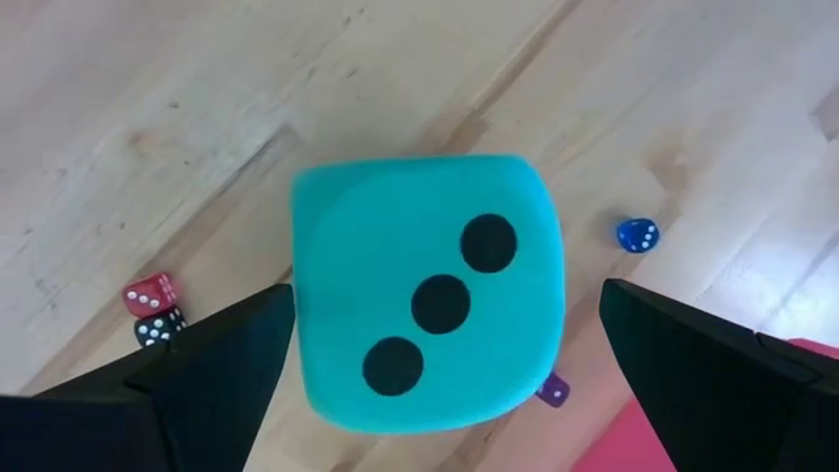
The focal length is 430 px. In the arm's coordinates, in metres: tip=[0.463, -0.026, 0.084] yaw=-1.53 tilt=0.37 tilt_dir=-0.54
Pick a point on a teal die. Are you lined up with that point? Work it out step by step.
Teal die: pixel (426, 308)
Spot straight below the gripper: (448, 301)
Offset right in the picture ~ -0.006 m
Offset up in the picture ~ -0.002 m
Picture right, in the arm's axes = (cos(yaw), sin(yaw)) = (cos(-1.53), sin(-1.53)) = (0.041, -0.999)
Picture up, in the arm's axes = (-sin(yaw), cos(yaw)) = (0.999, 0.041)
Move = offset right * picture right + offset up * picture up = -0.006 * (0.041, -0.999) + (-0.002) * (0.999, 0.041) = (-0.002, 0.006) m
New position = tip + move = (0.463, -0.026) + (-0.002, 0.006) = (0.461, -0.020) m
Distance to move = sqrt((-0.002)**2 + 0.006**2) = 0.006 m
Lined up (within 0.02 m)? 0.006 < 0.02, so yes
